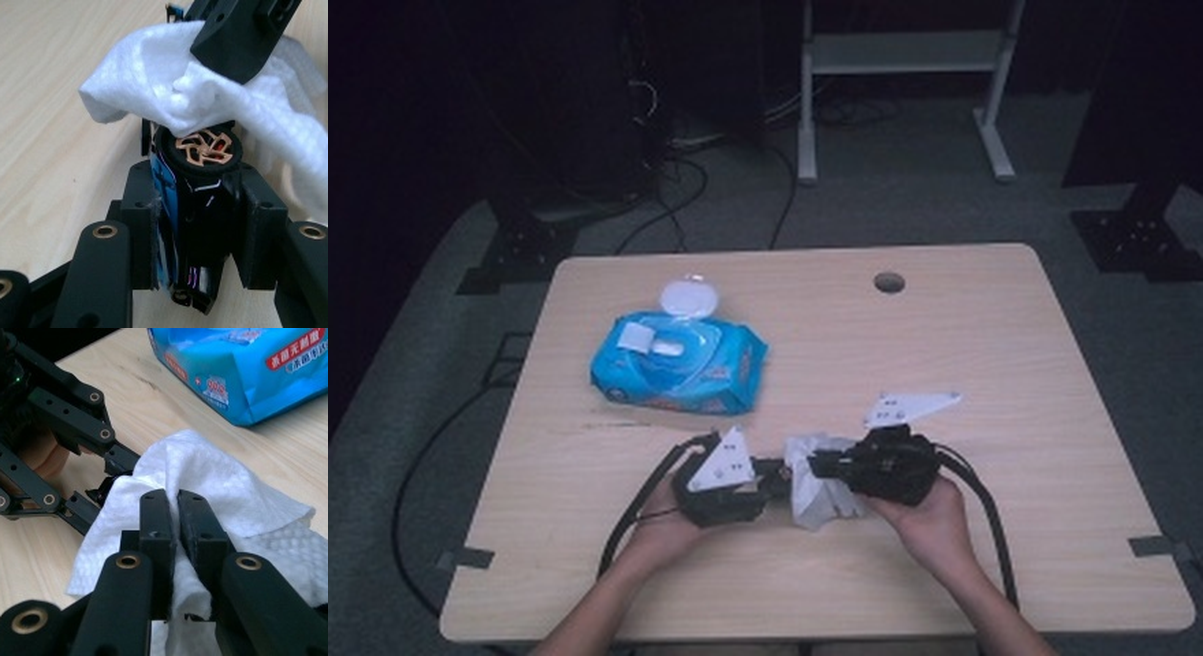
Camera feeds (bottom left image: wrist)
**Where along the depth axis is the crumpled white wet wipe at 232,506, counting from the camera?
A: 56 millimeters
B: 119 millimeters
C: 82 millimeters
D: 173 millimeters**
B

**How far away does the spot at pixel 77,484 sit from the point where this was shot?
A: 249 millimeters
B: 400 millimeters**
A

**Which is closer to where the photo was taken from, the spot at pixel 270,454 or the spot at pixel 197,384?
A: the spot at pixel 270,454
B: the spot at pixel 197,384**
A

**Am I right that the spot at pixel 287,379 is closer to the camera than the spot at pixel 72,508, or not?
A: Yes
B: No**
B

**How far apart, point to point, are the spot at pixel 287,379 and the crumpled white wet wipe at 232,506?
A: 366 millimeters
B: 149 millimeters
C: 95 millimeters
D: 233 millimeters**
B

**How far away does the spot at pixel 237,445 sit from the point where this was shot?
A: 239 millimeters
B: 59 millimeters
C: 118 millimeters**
A

